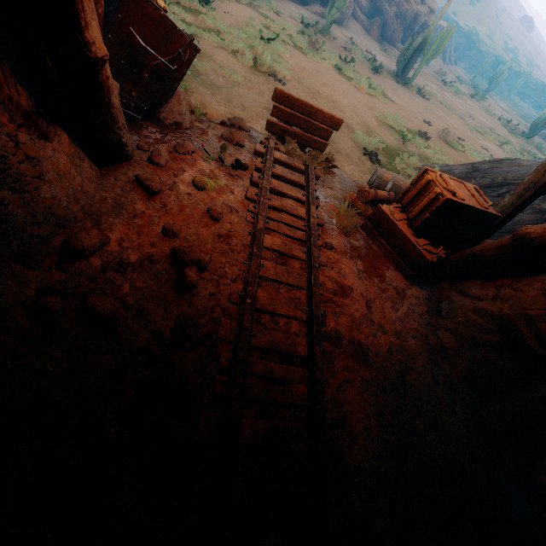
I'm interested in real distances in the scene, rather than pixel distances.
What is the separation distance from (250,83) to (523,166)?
6.96 meters

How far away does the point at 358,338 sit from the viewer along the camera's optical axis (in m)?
3.00

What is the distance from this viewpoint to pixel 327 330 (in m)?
2.88

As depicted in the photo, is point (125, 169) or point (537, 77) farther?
point (537, 77)

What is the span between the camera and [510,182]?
5.88 m

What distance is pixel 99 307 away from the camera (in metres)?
2.04

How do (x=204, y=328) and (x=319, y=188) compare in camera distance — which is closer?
(x=204, y=328)

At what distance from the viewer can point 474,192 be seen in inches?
150

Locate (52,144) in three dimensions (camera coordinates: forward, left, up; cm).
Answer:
(208, 168, 98)

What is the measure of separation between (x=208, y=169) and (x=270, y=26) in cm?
1224

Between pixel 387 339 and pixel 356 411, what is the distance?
1.01 meters

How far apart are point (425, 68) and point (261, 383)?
114 feet

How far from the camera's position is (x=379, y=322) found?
10.7 feet

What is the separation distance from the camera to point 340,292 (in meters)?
3.29

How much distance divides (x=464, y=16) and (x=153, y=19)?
8381 centimetres

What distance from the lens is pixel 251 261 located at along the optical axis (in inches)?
117

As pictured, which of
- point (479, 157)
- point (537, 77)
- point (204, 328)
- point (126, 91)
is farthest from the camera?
point (537, 77)

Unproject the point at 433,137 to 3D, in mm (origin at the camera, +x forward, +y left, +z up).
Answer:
(11438, -6737, 5665)

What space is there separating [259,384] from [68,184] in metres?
2.30

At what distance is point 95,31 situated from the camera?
186 cm

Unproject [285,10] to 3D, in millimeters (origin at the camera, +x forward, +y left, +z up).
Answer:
(15148, -686, 14557)

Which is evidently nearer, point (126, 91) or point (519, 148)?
point (126, 91)

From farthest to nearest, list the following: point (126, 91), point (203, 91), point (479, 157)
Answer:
point (479, 157) > point (203, 91) > point (126, 91)
